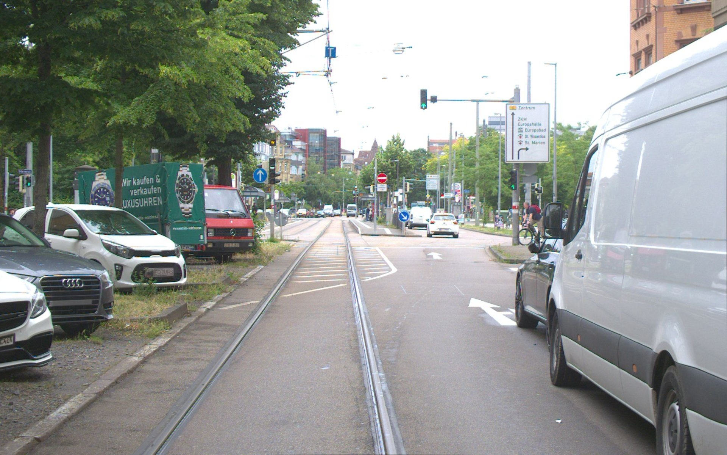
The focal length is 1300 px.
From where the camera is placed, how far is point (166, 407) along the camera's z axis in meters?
9.88

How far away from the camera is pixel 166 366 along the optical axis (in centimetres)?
1236

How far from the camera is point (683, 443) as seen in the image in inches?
282

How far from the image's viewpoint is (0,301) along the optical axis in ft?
34.0

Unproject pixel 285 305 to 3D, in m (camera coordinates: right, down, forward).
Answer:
(-1.17, 1.27, 20.02)

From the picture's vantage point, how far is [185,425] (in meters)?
9.18

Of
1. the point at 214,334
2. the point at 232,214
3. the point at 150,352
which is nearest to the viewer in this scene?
the point at 150,352

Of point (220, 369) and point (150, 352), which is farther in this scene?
point (150, 352)

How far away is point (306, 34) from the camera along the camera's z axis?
3782cm

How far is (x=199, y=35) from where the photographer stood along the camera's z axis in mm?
18721

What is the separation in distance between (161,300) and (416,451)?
1016 centimetres

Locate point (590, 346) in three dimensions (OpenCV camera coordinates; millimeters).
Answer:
(1727, 923, 9753)

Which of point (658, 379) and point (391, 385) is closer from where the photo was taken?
point (658, 379)

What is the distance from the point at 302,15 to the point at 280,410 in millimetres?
22263

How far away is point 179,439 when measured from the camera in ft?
28.5

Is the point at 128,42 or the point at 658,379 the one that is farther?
the point at 128,42

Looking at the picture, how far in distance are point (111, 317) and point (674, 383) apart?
7820 mm

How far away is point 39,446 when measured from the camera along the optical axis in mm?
8070

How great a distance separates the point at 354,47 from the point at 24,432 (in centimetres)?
2825

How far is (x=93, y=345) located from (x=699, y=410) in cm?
830

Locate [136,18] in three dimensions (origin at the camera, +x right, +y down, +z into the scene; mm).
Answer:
(-2891, -2619, 16739)

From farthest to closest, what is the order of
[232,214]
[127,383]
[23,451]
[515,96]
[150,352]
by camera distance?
[515,96] → [232,214] → [150,352] → [127,383] → [23,451]

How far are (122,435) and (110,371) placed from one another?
2989 millimetres
